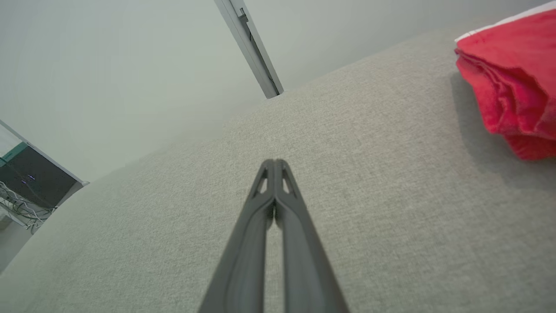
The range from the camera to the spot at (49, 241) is 36.6 centimeters.
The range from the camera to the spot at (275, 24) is 58.1 centimeters.
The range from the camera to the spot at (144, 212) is 28.4 centimeters.
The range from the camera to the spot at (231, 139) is 33.1 centimeters.
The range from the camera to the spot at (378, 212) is 15.4 centimeters.
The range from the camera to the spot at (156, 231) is 24.3 centimeters.
